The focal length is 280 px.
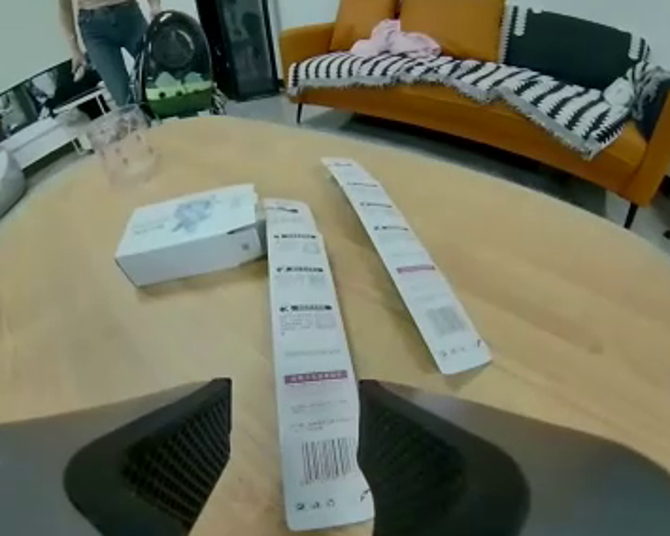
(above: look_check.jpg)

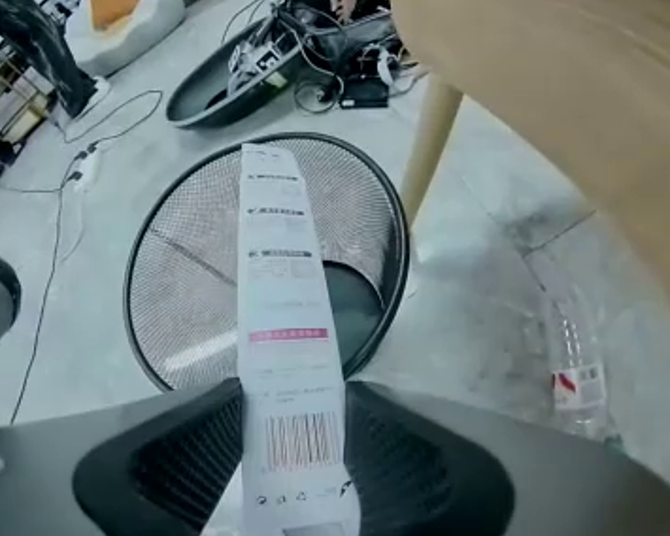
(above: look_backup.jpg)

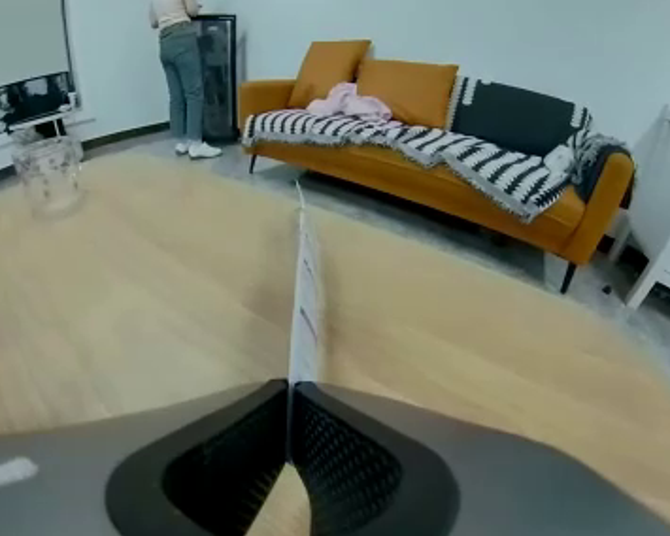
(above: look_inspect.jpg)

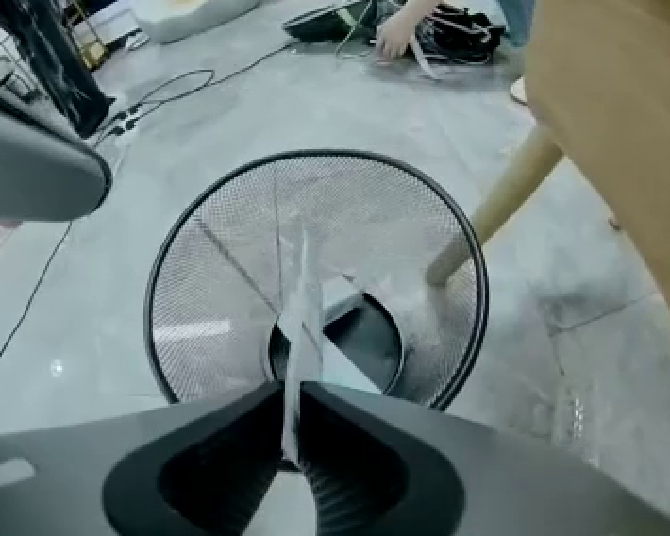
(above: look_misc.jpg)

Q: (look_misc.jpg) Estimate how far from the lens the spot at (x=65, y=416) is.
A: 38.8 cm
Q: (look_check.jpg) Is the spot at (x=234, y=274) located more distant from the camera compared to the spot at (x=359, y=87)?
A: No
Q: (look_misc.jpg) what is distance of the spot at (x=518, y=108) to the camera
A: 63.3 cm
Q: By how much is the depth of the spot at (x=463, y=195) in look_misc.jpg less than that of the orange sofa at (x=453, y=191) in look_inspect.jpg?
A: 44.7 cm
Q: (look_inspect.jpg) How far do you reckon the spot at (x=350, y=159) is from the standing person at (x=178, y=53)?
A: 145.0 cm
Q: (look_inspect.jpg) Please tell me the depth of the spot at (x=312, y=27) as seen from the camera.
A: 149.2 cm
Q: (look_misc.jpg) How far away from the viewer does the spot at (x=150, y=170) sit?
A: 68.5 cm
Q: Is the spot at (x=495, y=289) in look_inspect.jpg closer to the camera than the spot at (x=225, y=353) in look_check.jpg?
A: No
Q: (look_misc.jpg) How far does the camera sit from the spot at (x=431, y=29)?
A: 70.6 cm
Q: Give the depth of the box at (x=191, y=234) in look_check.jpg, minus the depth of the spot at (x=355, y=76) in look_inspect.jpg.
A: -121.1 cm
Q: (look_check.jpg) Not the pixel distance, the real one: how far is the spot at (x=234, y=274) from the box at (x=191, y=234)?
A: 4.4 cm
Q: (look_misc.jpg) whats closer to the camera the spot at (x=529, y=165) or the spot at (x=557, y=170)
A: The spot at (x=529, y=165)
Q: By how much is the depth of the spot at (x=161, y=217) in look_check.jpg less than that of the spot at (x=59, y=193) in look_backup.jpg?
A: 61.7 cm
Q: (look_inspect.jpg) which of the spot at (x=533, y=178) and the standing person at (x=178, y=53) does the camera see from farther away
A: The standing person at (x=178, y=53)
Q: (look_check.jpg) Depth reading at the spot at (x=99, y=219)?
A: 27.5 cm
